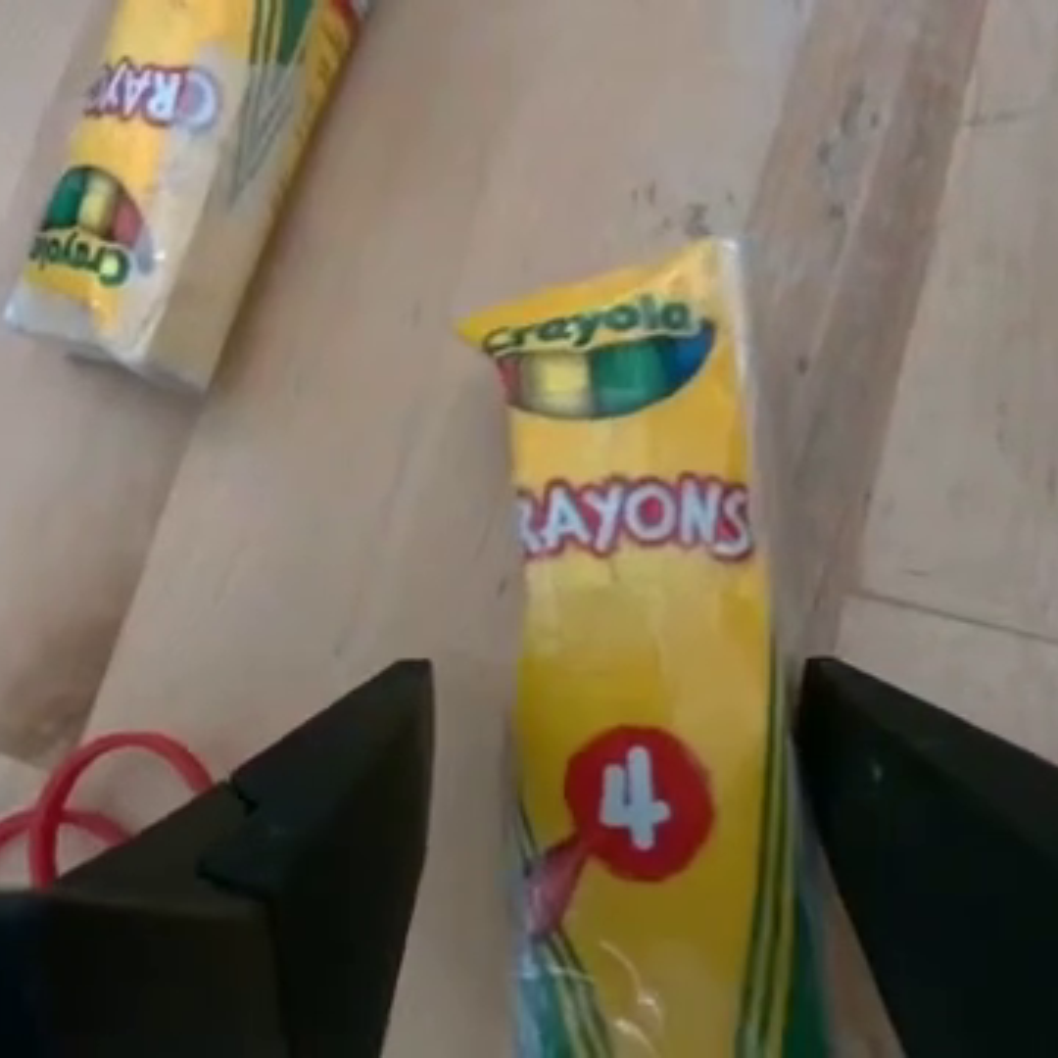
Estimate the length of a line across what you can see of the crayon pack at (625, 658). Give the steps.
Real size ≈ 2.6 cm
Endpoints: (516, 667), (774, 646)
Size in pixels = √((774 - 516)² + (667 - 646)²) = 259 px
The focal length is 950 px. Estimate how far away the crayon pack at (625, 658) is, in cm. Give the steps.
Distance from the camera = focal length × real size / size in pixels = 950 × 2.6 / 259 = 9.5 cm
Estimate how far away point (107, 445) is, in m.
0.142
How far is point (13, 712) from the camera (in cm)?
13.5
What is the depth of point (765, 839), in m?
0.092
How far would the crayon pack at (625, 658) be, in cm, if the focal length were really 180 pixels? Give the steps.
Distance from the camera = focal length × real size / size in pixels = 180 × 2.6 / 259 = 1.8 cm
